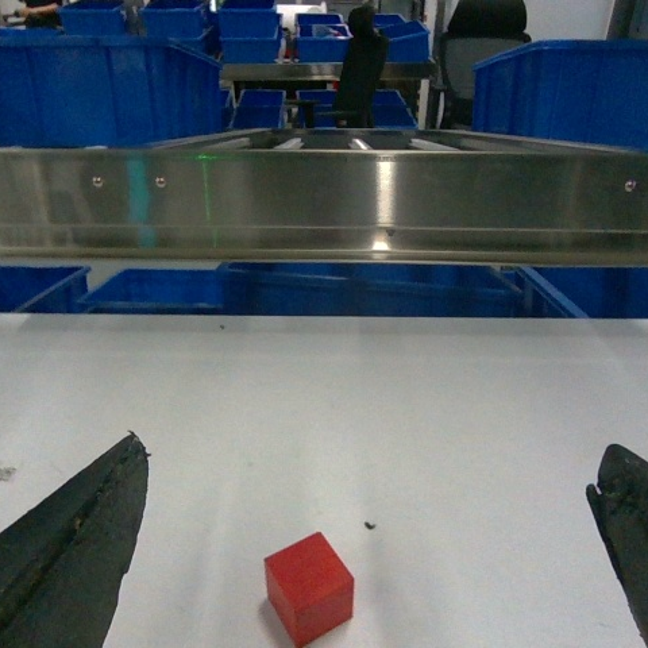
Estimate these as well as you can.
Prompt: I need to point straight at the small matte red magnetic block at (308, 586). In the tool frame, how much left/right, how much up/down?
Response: 0.018 metres to the left, 0.173 metres down

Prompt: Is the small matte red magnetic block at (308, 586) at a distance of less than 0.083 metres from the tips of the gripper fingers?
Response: No

